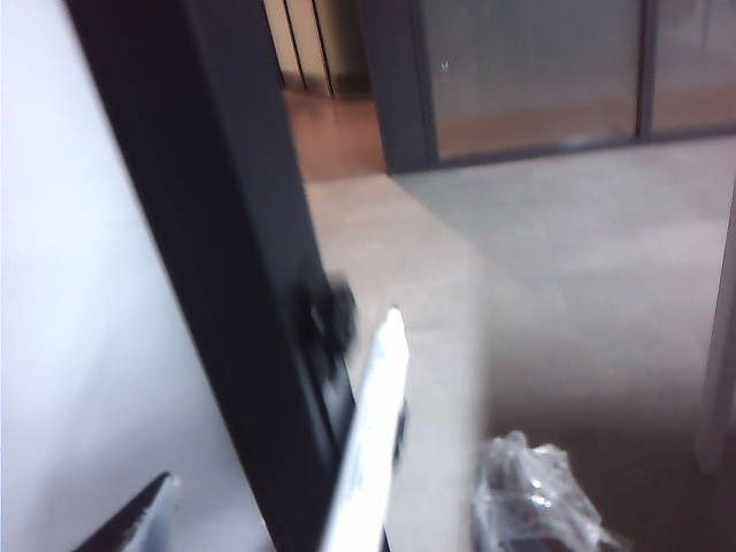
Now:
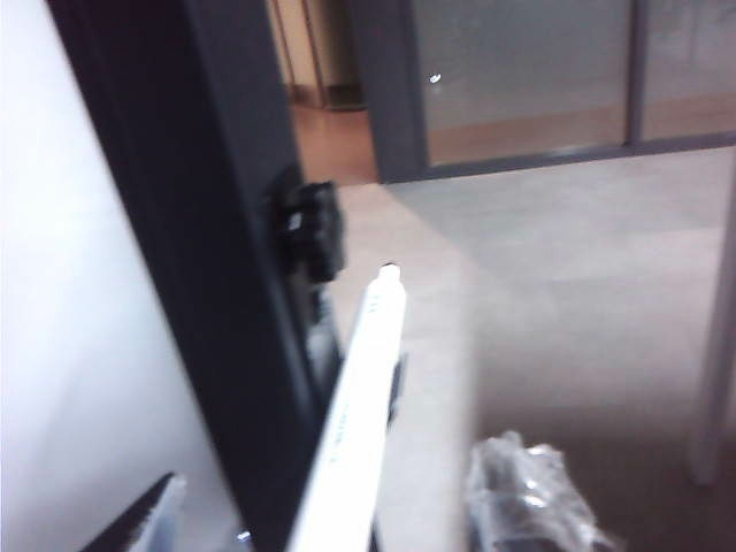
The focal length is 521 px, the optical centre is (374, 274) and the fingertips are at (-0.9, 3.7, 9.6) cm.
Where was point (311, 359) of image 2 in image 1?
[327, 411]
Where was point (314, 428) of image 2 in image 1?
[331, 471]
